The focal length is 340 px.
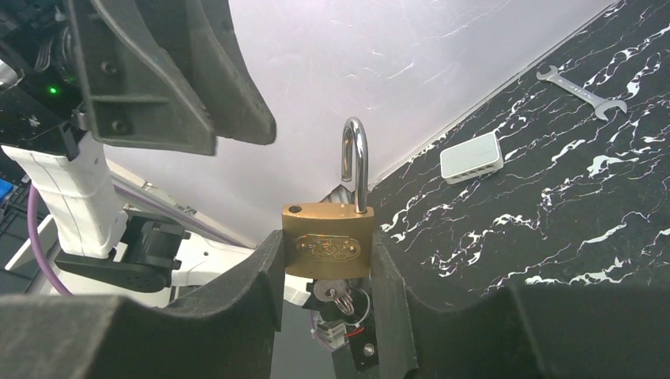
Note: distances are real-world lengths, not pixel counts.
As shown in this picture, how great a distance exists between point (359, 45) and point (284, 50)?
13.9 cm

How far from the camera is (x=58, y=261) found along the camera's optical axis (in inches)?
15.52

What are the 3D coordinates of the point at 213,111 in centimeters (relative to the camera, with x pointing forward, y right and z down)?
(18.8, -6.7, -4.5)

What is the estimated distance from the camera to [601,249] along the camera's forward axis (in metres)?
0.42

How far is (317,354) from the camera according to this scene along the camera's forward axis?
0.62 meters

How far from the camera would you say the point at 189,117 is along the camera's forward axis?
0.521 ft

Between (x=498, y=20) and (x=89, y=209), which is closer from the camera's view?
(x=89, y=209)

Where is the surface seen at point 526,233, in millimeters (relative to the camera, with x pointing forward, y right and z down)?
(496, 278, 59)

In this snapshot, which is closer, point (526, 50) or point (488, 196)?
point (488, 196)

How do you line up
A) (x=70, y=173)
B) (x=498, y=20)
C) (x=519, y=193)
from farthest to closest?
1. (x=498, y=20)
2. (x=519, y=193)
3. (x=70, y=173)

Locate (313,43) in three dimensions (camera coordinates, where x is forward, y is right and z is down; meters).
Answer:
(0.616, -0.040, -0.271)

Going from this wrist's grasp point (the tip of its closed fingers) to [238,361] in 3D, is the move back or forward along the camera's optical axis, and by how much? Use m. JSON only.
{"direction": "back", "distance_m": 0.085}

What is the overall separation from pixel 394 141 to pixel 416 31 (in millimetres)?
231

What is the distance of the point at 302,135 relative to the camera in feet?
2.40

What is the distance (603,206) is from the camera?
1.475 ft

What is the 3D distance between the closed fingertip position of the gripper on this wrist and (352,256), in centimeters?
1.7

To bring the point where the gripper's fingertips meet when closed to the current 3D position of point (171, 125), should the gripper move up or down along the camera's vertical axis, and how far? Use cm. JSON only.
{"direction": "up", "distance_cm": 5.2}

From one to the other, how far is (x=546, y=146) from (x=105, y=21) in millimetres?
593

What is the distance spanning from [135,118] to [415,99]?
63.1 cm

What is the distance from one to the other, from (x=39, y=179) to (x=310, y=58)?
45.9cm

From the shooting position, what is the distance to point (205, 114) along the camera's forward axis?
0.16 meters

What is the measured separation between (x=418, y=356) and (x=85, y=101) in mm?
201

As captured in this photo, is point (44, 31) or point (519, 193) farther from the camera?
point (519, 193)

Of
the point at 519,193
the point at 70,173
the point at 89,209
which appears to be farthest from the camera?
the point at 519,193

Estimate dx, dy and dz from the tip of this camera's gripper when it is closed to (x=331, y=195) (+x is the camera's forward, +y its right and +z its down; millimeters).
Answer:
(703, -9, -13)

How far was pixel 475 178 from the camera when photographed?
0.60m

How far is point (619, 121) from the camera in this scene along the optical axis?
49.6 cm
